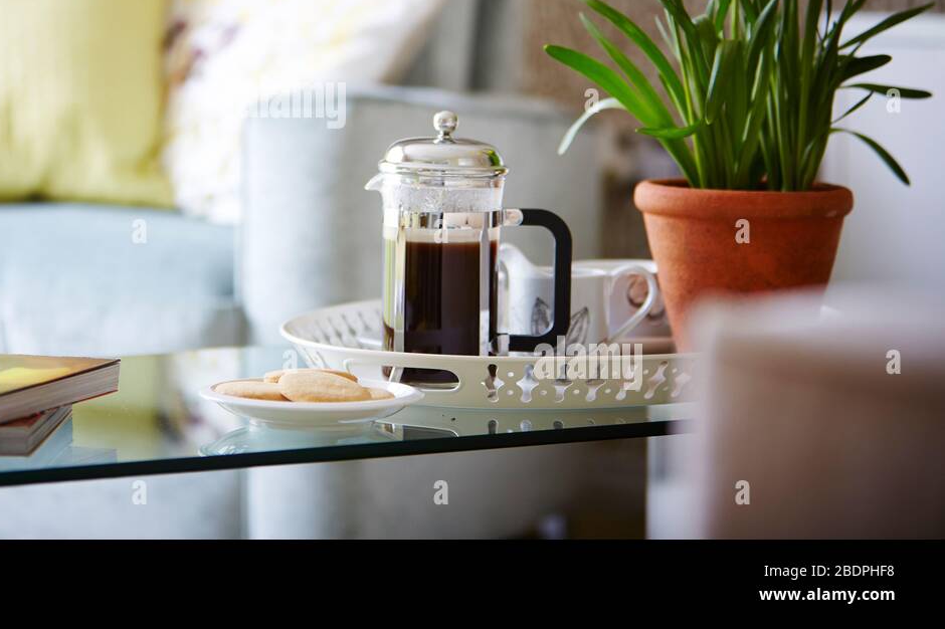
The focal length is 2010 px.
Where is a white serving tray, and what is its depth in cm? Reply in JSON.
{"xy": [493, 375], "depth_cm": 154.2}
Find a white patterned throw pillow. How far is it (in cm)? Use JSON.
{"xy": [281, 12], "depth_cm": 252.5}
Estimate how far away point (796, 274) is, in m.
1.62
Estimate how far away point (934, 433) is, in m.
0.92
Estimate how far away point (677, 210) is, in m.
1.64
